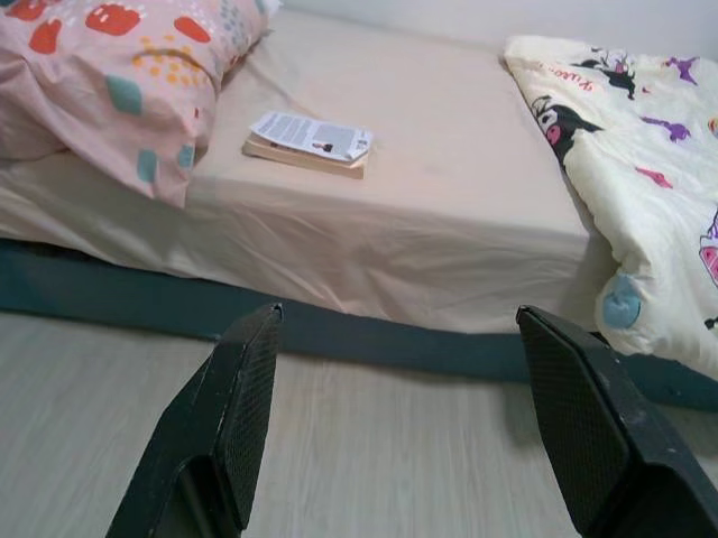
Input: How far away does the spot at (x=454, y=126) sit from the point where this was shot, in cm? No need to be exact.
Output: about 91 cm
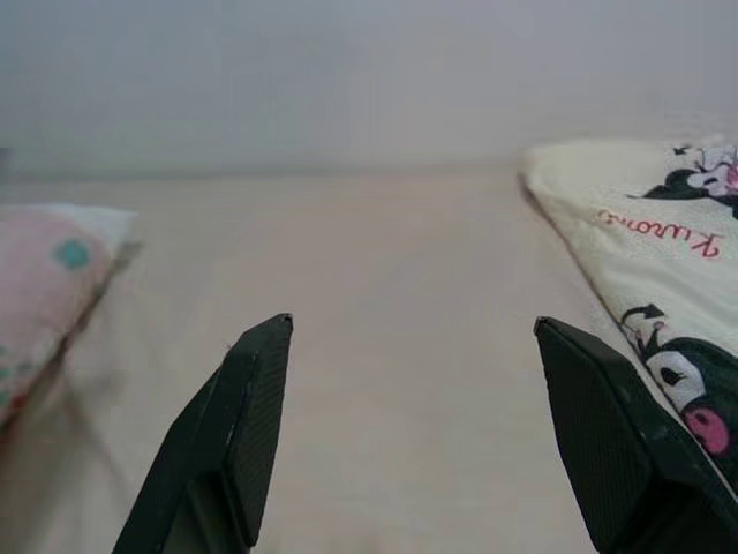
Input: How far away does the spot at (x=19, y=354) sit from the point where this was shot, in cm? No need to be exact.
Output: about 45 cm
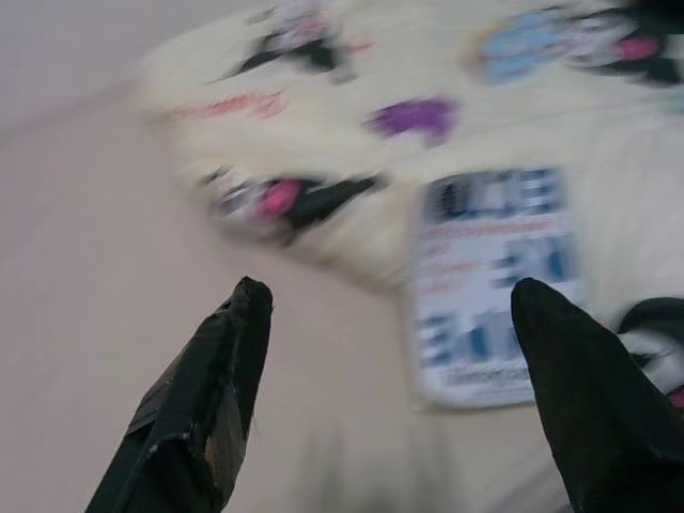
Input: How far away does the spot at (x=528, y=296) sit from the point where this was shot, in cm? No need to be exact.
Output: about 10 cm
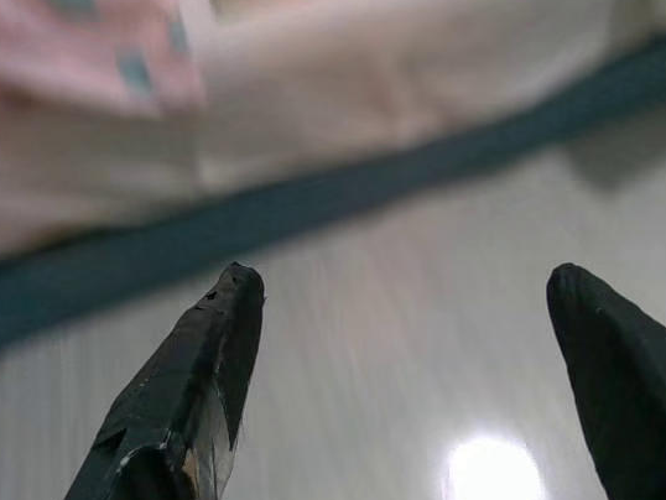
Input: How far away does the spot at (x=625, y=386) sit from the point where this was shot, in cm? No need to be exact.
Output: about 8 cm
